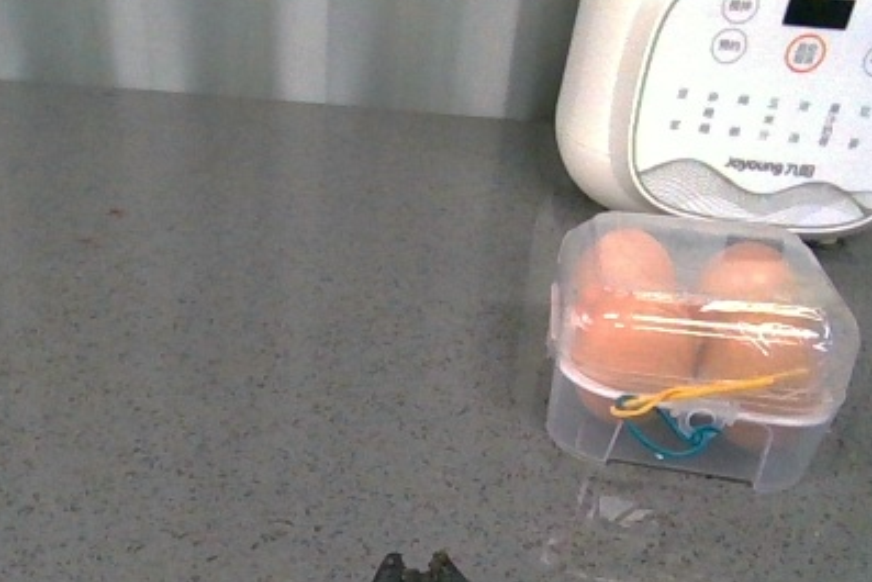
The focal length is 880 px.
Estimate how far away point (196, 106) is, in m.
0.72
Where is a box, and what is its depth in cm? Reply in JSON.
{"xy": [708, 328], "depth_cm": 30.0}
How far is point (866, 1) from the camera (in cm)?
42.2
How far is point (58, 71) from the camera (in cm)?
76.1
